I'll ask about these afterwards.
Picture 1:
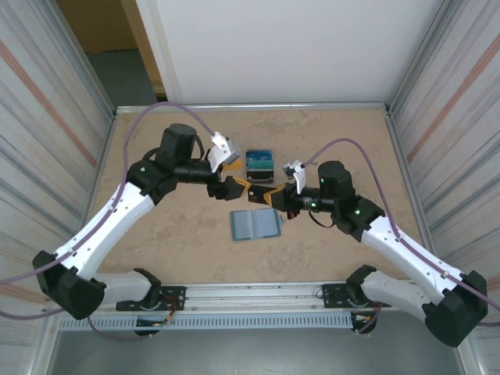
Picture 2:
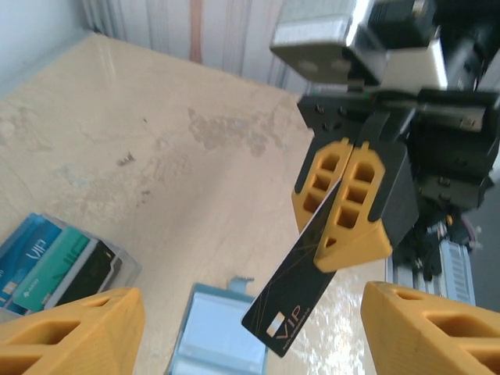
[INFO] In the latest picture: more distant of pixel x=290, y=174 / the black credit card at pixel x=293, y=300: pixel x=290, y=174
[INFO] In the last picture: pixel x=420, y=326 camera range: 64 millimeters
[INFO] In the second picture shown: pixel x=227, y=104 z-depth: 618 millimeters
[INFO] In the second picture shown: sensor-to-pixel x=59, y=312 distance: 74 millimeters
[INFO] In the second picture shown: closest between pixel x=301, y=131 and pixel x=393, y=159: pixel x=393, y=159
